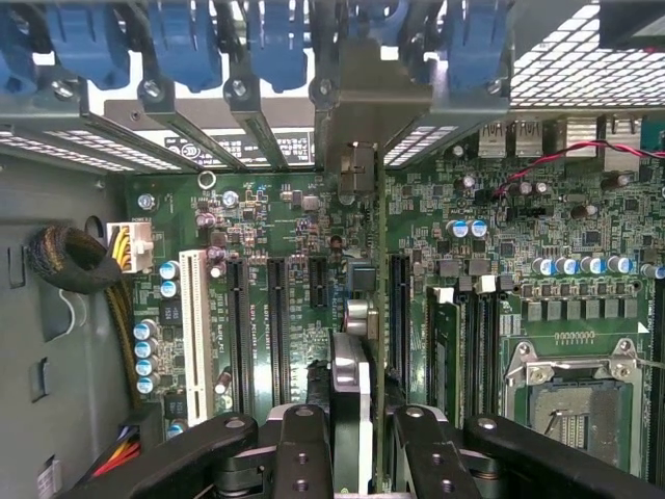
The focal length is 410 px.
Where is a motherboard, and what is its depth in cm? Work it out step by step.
Location: (521, 291)
Edge pixels: (135, 299), (652, 318)
Size in the image = √((652 − 135)² + (318 − 299)²) = 517 px
True size ≈ 27.2 cm
Distance = focal length × true size / size in the image = 410 × 27.2 / 517 = 21.6 cm
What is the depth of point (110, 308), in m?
0.196
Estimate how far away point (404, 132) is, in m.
0.122
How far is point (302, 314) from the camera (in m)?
0.210
